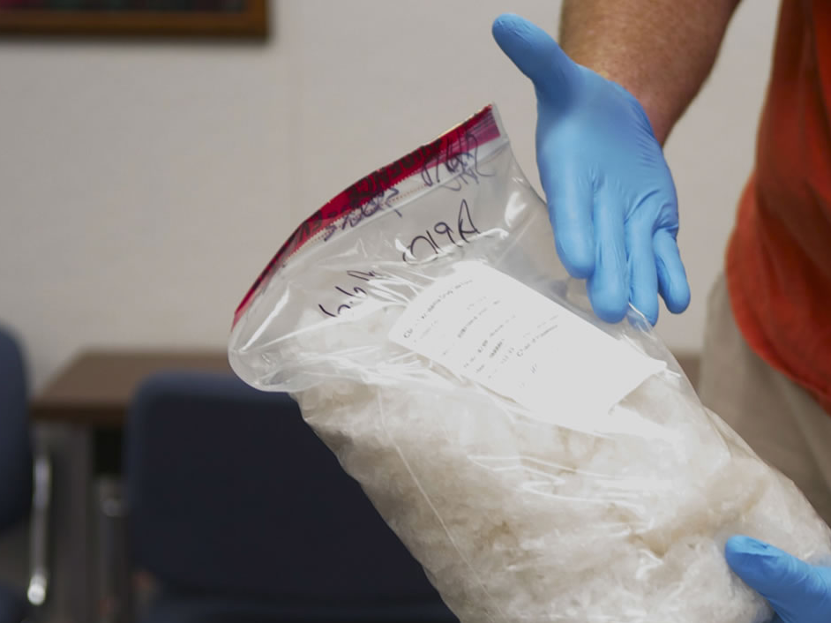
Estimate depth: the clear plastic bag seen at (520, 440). That's 89 centimeters.
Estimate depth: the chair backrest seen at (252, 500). That's 181 centimeters.
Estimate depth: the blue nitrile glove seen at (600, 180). That's 109 centimeters.
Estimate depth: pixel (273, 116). That's 229 centimeters.
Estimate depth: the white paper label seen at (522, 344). That's 91 centimeters.
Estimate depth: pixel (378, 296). That's 95 centimeters.
